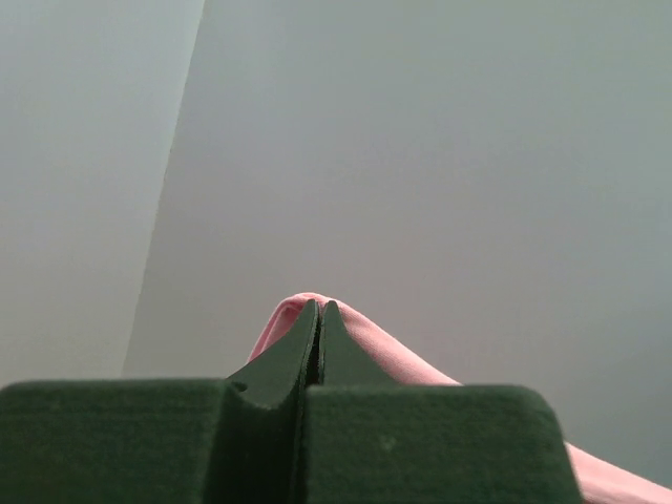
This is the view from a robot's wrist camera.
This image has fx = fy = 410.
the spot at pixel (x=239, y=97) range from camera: 70 centimetres
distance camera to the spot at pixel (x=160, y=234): 75 centimetres
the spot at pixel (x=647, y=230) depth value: 78 centimetres
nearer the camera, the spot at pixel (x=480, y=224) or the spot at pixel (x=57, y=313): the spot at pixel (x=57, y=313)
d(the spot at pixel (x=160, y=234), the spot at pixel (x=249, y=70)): 33 centimetres
